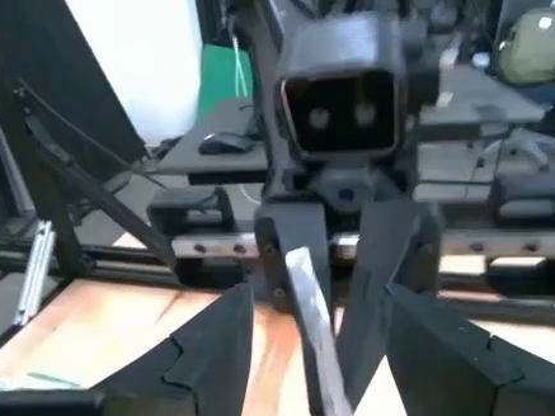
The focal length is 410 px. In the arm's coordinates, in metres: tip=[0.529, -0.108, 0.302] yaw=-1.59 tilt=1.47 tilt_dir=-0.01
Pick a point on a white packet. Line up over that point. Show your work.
White packet: pixel (310, 299)
Going straight down, the gripper lands at: (325, 366)
Error right in the image ≈ -0.003 m
Error up in the image ≈ 0.022 m
Image right, in the arm's axes = (cos(yaw), sin(yaw)) = (cos(-1.59), sin(-1.59)) = (-0.019, -1.000)
Image up, in the arm's axes = (-sin(yaw), cos(yaw)) = (1.000, -0.019)
Move = error right × image right + error up × image up = -0.003 × (-0.019, -1.000) + 0.022 × (1.000, -0.019) = (0.022, 0.003) m
Target = tip + move = (0.529, -0.108) + (0.022, 0.003) = (0.551, -0.105) m
Length of the move = √(0.022² + 0.003²) = 0.022 m
Lined up to begin with (within 0.02 m)? 0.022 ≥ 0.02, so no
